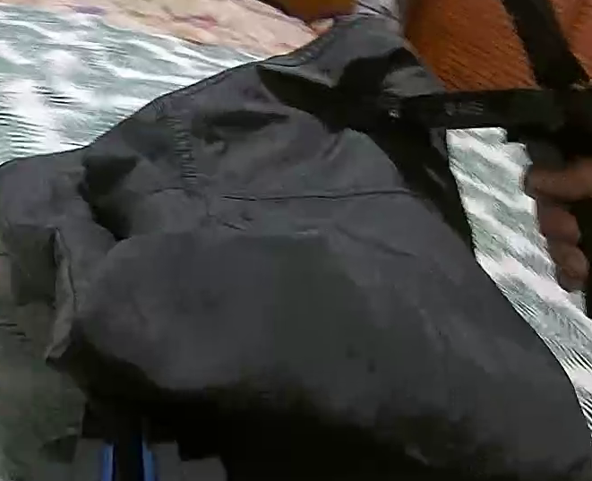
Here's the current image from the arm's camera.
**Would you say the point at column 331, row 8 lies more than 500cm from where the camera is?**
no

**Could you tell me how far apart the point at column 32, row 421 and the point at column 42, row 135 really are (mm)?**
It's about 352mm.

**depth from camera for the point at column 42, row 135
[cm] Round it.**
Estimated at 49cm.

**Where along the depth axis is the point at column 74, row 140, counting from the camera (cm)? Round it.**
Roughly 50cm.

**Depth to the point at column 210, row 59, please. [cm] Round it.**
The camera is 103cm from the point at column 210, row 59.

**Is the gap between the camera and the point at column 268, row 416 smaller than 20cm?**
yes

